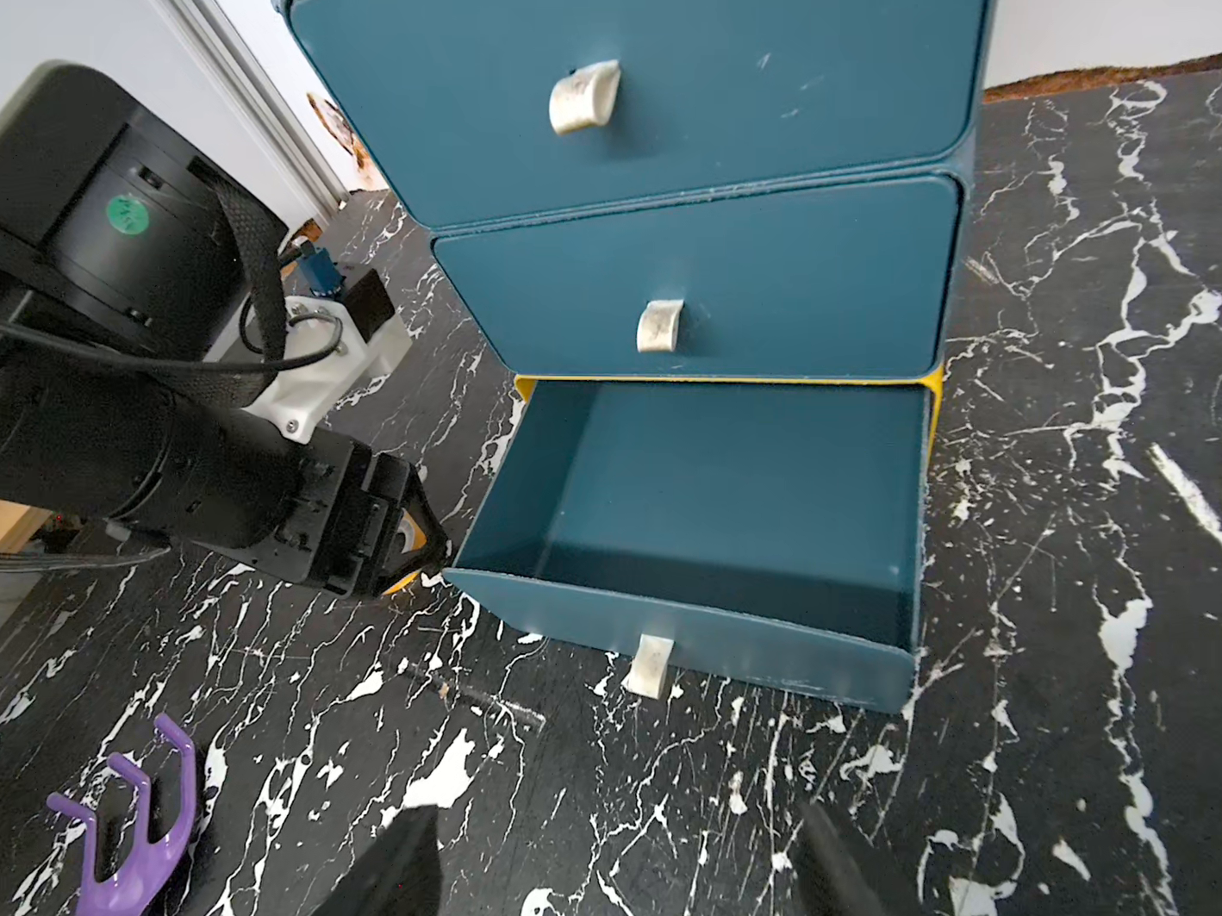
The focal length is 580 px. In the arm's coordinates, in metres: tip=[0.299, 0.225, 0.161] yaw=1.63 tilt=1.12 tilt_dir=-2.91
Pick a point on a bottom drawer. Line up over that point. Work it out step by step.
Bottom drawer: pixel (694, 513)
Where the gripper would land: (759, 904)
Offset right in the picture ~ -0.012 m
Offset up in the picture ~ 0.157 m
Picture right, in the arm's axes = (cos(yaw), sin(yaw)) = (cos(1.63), sin(1.63)) = (-0.059, 0.998)
Picture up, in the arm's axes = (-sin(yaw), cos(yaw)) = (-0.998, -0.059)
Move = offset right * picture right + offset up * picture up = -0.012 * (-0.059, 0.998) + 0.157 * (-0.998, -0.059) = (-0.156, -0.021) m
Goal = tip + move = (0.299, 0.225) + (-0.156, -0.021) = (0.143, 0.204) m
Length of the move = sqrt((-0.156)**2 + (-0.021)**2) = 0.157 m
Lined up before the move (within 0.02 m)? 0.157 >= 0.02, so no
